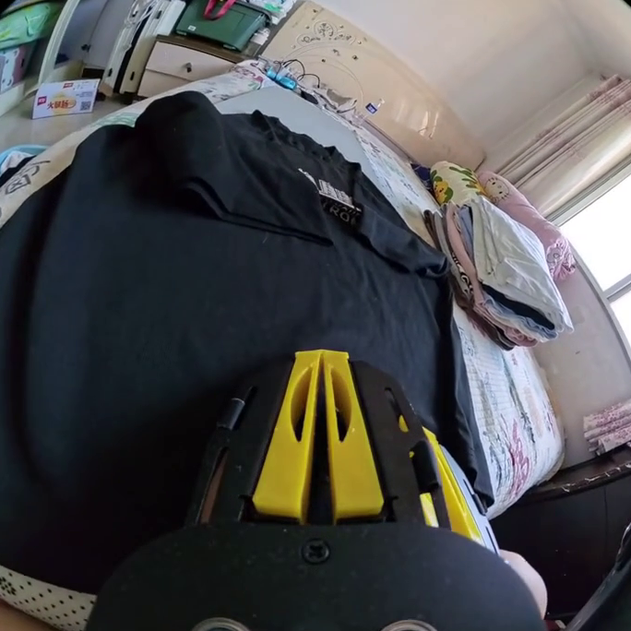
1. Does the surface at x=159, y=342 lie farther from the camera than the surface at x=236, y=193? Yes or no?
No
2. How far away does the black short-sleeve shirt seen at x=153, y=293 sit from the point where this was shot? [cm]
14.4 centimeters
